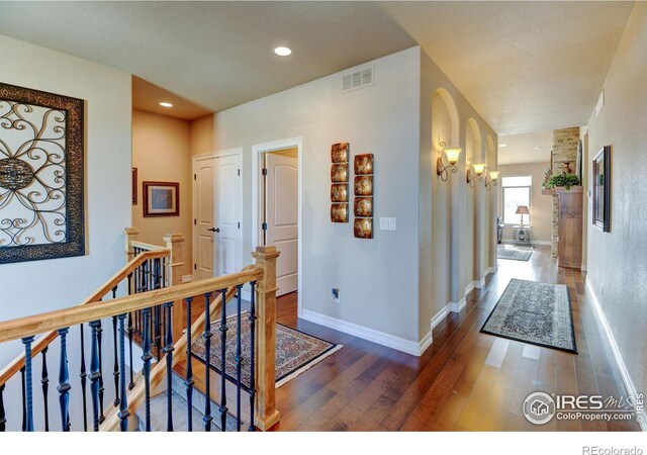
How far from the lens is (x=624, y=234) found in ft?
8.30

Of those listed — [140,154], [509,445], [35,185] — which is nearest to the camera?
[509,445]

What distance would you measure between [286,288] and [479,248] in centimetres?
315

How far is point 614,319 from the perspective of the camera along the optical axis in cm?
290

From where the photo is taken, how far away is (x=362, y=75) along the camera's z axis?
10.4ft

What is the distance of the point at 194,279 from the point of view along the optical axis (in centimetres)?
529

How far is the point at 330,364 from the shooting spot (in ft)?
8.93

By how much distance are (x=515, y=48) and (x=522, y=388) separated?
2862 mm

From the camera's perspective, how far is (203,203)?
5.16 meters

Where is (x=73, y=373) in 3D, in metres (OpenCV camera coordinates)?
(-2.52, 1.47, 3.22)

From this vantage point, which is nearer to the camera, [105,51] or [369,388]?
[369,388]

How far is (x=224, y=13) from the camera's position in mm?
2381

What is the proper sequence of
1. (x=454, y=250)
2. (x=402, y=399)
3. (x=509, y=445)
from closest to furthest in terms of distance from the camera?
(x=509, y=445) < (x=402, y=399) < (x=454, y=250)

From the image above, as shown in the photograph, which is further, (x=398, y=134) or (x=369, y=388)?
(x=398, y=134)

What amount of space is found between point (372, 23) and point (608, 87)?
2.86 m

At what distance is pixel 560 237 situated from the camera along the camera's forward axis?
22.3ft

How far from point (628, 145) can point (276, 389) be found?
3.26 m

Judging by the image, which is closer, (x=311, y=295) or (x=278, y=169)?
(x=311, y=295)

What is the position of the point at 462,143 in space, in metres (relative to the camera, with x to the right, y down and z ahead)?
(1.75, -1.06, 4.02)

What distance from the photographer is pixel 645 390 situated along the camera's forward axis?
6.27ft

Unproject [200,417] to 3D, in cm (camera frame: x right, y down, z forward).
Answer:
(-91, 140, 236)

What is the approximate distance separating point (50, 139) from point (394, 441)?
375 cm

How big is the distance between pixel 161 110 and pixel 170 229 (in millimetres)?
1806
